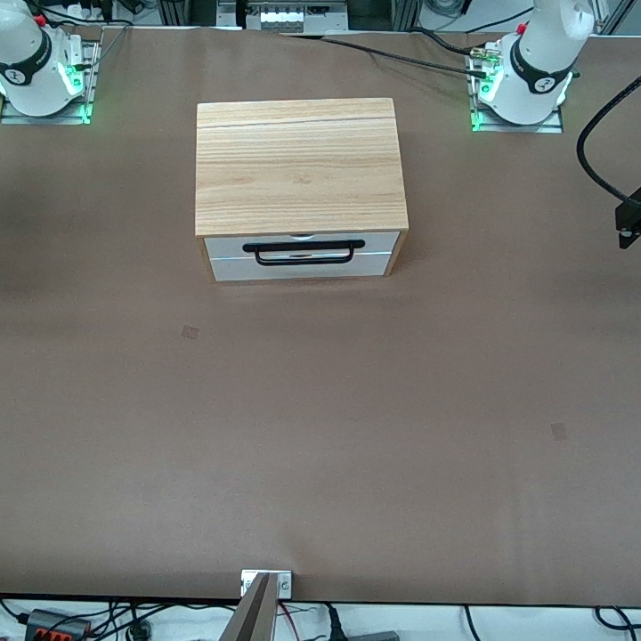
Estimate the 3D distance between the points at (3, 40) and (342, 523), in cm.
107.1
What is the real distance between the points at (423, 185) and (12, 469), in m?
0.965
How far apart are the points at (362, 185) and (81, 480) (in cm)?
70.6
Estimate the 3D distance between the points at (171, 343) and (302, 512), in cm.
39.2
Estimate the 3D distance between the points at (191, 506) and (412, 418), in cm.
42.3
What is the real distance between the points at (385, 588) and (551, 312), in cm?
59.9
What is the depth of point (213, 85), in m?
1.281
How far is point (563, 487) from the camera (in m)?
1.016
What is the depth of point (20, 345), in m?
1.104
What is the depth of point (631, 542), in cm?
98.7
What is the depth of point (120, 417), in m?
1.059
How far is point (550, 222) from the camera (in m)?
1.183
